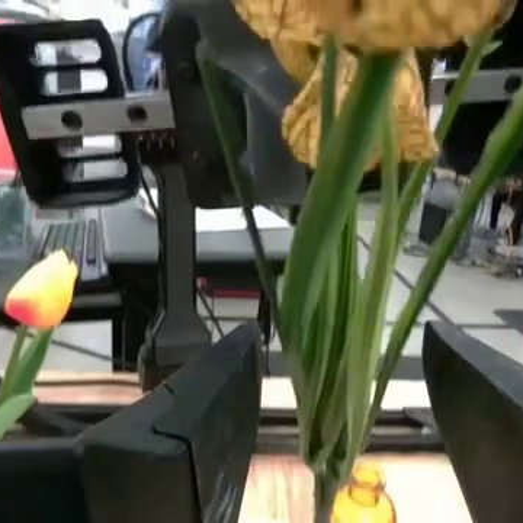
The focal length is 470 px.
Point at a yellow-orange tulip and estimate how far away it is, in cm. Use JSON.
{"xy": [39, 297], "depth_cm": 25.5}
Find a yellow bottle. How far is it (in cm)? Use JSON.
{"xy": [366, 500], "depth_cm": 39.3}
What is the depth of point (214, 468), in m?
0.066
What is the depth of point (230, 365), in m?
0.079
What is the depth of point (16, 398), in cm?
29.5
